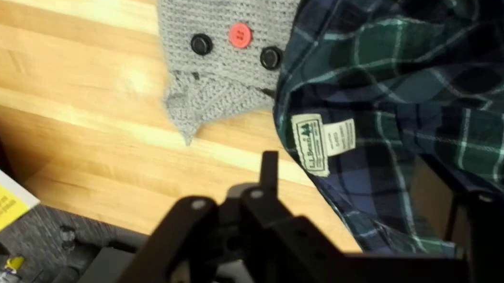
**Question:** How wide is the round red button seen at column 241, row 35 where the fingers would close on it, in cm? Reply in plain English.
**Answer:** The round red button seen at column 241, row 35 is roughly 1.9cm across.

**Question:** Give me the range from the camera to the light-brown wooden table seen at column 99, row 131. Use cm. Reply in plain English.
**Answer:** The light-brown wooden table seen at column 99, row 131 sits 39.3cm from the camera.

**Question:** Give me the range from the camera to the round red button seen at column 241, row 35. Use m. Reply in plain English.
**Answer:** The round red button seen at column 241, row 35 has a depth from the camera of 0.276m.

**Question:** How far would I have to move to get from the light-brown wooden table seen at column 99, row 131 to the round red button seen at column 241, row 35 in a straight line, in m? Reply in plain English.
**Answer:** The actual distance between the light-brown wooden table seen at column 99, row 131 and the round red button seen at column 241, row 35 is close to 0.223m.

